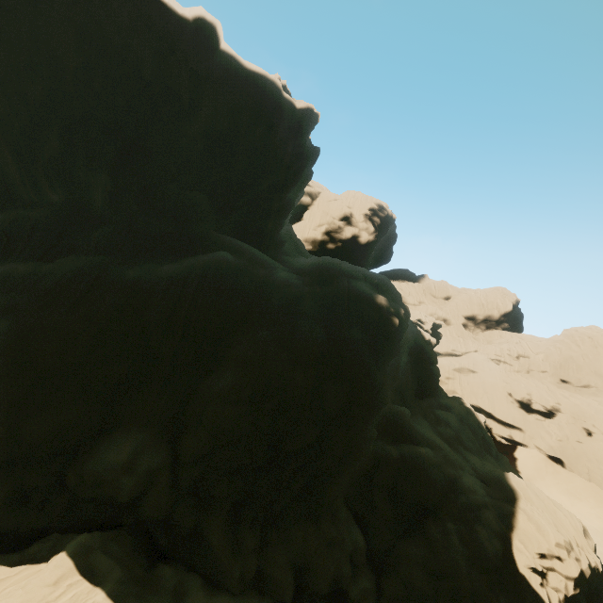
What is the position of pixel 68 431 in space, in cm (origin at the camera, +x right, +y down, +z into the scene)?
(-1351, 756, 1747)

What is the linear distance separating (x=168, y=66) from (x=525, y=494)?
4379 centimetres

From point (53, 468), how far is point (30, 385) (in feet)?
16.0

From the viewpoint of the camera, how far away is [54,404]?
1766 cm

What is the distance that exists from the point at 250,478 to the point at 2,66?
29.9 metres

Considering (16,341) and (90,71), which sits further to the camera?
(90,71)

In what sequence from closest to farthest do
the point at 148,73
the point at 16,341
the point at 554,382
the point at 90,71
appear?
the point at 16,341
the point at 90,71
the point at 148,73
the point at 554,382

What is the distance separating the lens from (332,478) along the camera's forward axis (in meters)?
21.3

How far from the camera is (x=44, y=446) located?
1656 centimetres

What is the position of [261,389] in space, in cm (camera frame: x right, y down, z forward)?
(-257, 565, 1933)

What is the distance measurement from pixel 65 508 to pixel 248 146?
3103 cm

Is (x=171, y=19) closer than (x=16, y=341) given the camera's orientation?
No

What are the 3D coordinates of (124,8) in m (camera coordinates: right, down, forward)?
(-12.43, -20.59, 21.22)

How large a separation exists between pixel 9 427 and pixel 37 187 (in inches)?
720

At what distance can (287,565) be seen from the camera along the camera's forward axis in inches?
731

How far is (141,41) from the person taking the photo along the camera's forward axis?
2192 centimetres

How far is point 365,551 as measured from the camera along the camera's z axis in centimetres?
2155

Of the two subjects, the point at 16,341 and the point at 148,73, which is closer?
the point at 16,341

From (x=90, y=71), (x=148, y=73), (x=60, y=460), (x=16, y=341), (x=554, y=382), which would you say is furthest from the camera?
(x=554, y=382)

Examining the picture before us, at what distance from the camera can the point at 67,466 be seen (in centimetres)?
1691

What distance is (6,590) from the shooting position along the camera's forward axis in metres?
10.5

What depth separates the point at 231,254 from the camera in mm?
26453

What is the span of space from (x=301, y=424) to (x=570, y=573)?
63.0 ft
